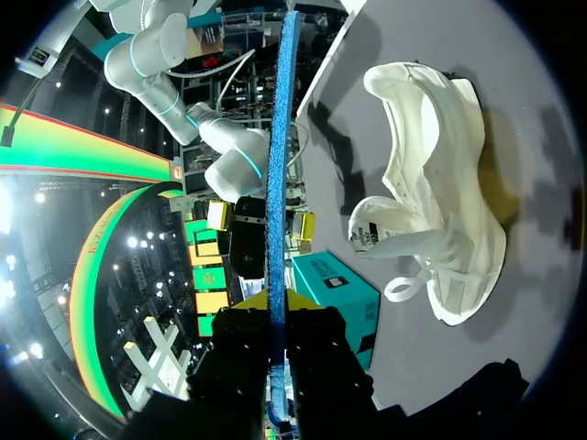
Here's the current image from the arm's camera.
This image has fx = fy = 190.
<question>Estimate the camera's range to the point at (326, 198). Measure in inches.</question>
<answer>26.3 inches</answer>
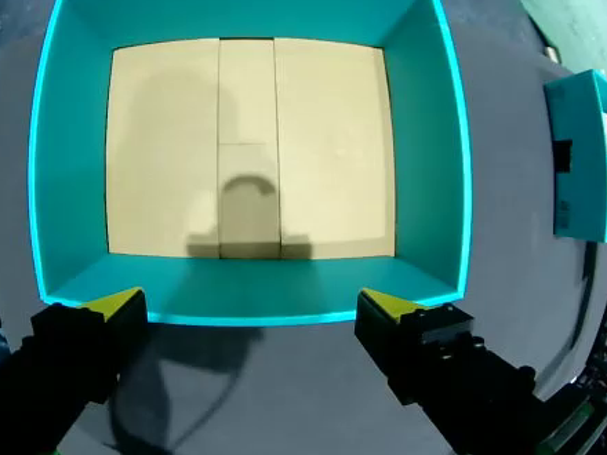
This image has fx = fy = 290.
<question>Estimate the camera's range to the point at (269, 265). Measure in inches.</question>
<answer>12.3 inches</answer>
